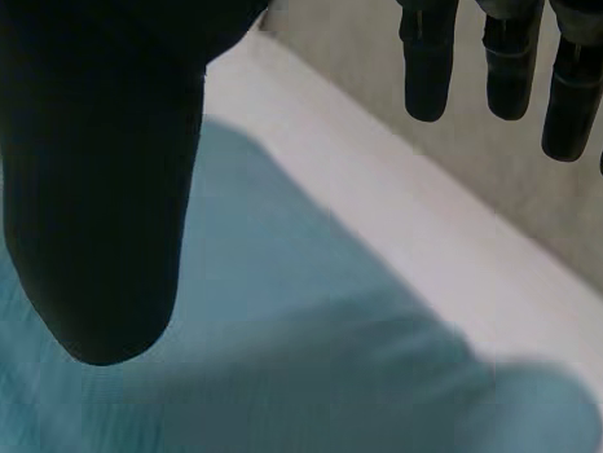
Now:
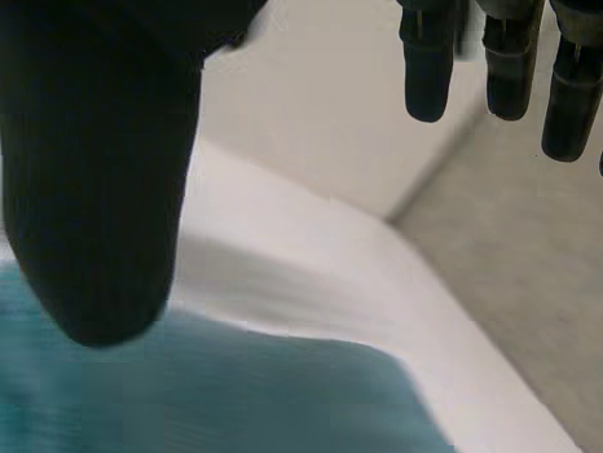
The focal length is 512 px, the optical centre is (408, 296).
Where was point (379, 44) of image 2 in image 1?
out of view
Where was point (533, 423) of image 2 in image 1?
[427, 180]
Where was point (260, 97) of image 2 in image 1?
out of view
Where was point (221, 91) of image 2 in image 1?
out of view
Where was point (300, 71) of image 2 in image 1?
out of view
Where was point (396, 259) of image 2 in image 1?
[271, 59]
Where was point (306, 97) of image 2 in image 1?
out of view
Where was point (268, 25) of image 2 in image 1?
out of view
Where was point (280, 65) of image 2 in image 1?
out of view
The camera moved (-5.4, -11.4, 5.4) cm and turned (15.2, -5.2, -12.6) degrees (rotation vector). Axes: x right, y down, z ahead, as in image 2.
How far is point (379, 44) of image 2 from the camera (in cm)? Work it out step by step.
Match in image 1: out of view, so can't triangulate
Depth by eye ~ 68.1 cm
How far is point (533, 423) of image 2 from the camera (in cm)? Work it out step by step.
Match in image 1: (427, 180)
Lens distortion: small
With the camera's turn undone = (427, 180) rotated by (-15.2, 5.2, 12.6) degrees = (483, 328)
Parallax in y = 328 - 423 = -95 px
Pixels from centre = 328 - 296 = 32 px
Depth = (focal length * move down - pixels from centre * move ahead) / parallax = (512 * (-11.4) - 32 * 5.4) / (-95) = (-5836.8 - 172.8) / (-95) = -6009.6 / (-95) = 63.3 cm
